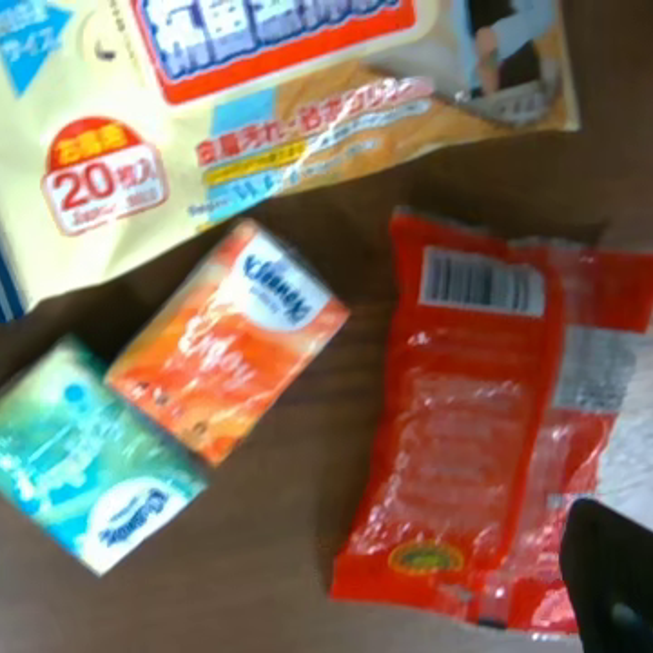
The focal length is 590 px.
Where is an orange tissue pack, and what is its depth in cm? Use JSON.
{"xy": [227, 341], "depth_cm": 20.5}
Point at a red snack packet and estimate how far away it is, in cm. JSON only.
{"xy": [497, 427], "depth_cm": 21.7}
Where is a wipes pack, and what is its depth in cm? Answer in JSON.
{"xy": [245, 127], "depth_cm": 19.2}
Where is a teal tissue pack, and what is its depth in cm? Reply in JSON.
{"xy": [82, 476], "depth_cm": 20.5}
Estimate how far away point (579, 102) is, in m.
0.234
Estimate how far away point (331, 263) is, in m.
0.232
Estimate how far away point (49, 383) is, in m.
0.199
